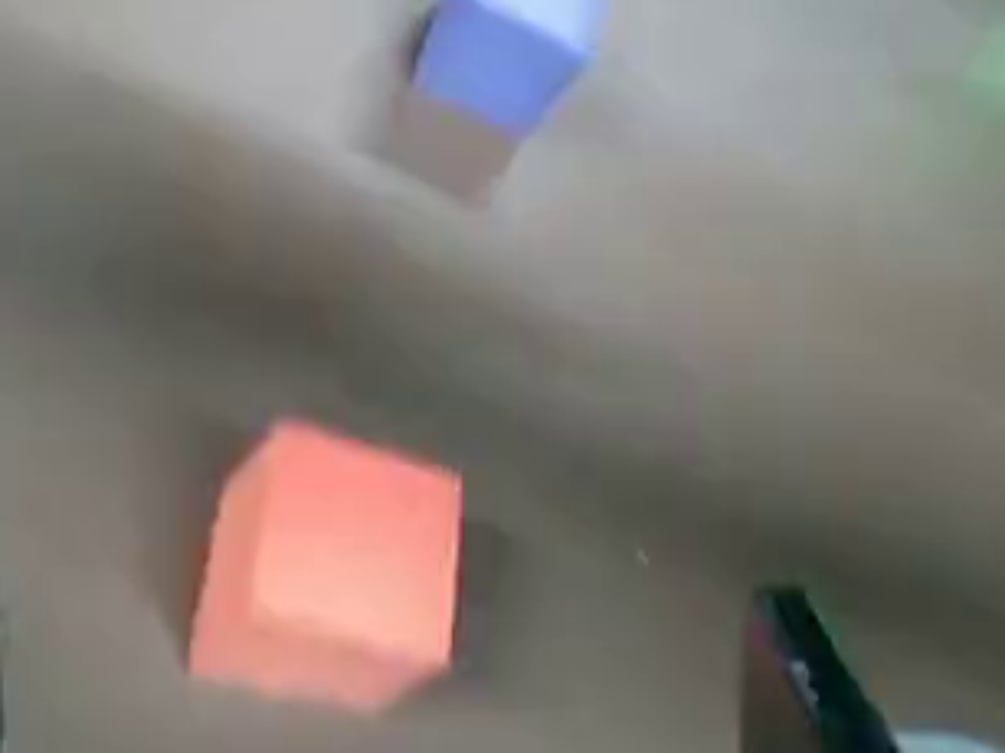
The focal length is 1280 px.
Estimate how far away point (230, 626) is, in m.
0.369
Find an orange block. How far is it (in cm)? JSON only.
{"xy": [332, 568], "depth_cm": 36.7}
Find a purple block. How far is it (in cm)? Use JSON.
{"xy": [515, 27], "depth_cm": 53.6}
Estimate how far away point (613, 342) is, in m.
0.549
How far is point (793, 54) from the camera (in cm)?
73.4
